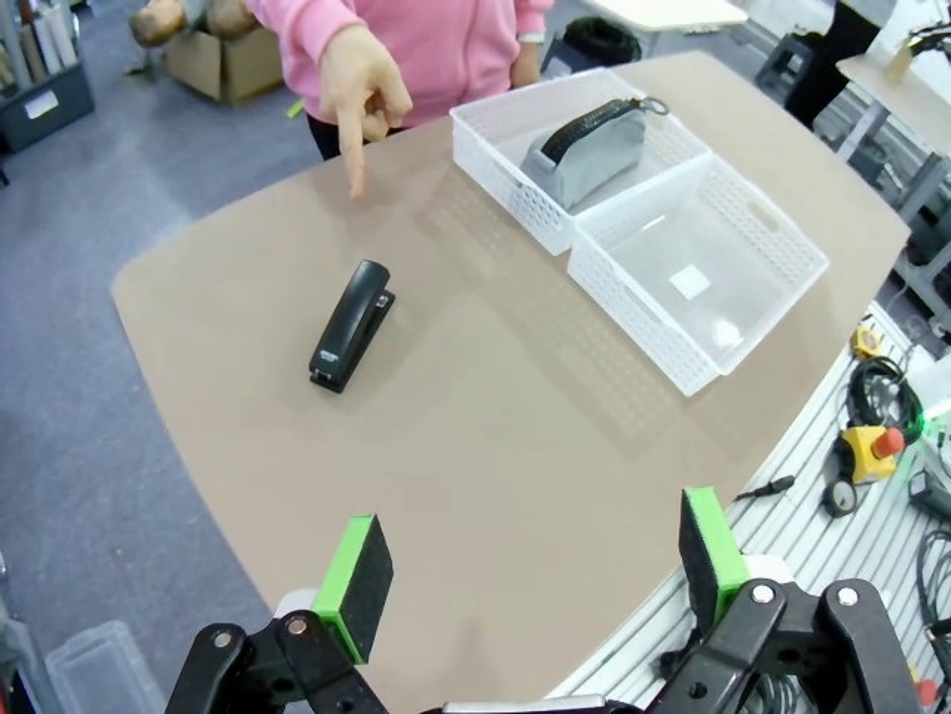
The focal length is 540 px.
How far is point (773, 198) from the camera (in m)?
0.739
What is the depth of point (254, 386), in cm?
47.1
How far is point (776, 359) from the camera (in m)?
0.579
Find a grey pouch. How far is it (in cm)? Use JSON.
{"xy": [599, 145], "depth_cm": 62.2}
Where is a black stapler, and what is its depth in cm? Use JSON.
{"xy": [364, 304], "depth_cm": 47.1}
